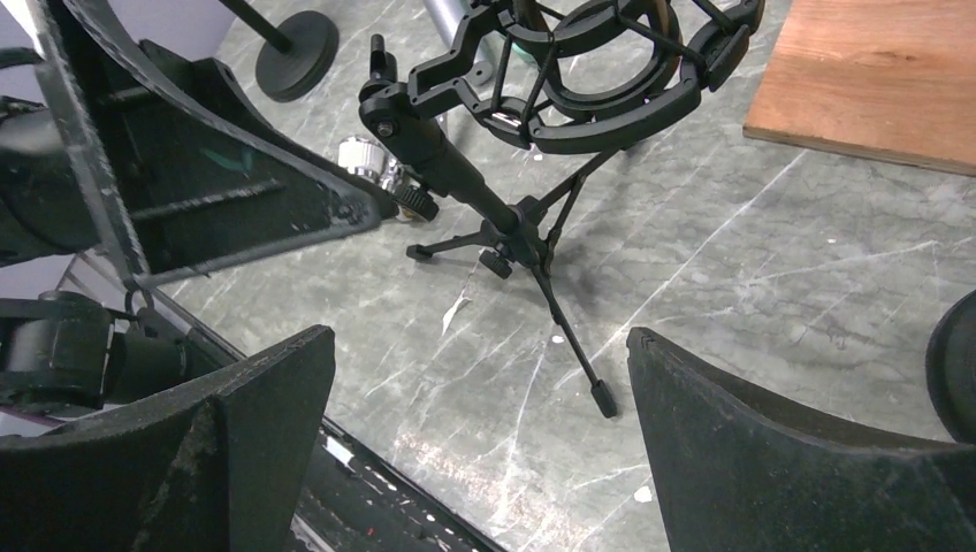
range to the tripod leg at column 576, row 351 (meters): 0.316
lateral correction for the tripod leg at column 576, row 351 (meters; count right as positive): 0.055
